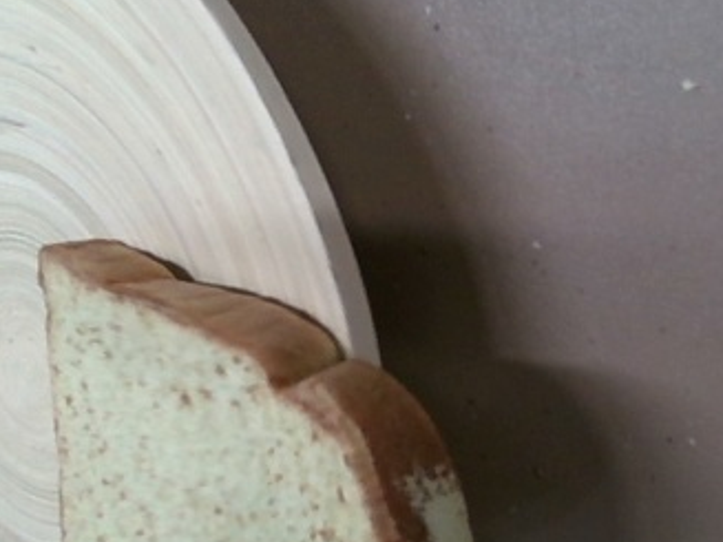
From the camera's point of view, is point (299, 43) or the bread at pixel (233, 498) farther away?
point (299, 43)

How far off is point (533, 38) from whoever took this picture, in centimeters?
Close to 17.3 centimeters.

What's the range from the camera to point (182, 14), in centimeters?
Roughly 18.2 centimeters.

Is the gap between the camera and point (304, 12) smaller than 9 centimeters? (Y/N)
N

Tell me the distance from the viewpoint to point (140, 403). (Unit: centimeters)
It's roughly 18.7 centimeters from the lens.

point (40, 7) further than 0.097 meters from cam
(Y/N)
Y

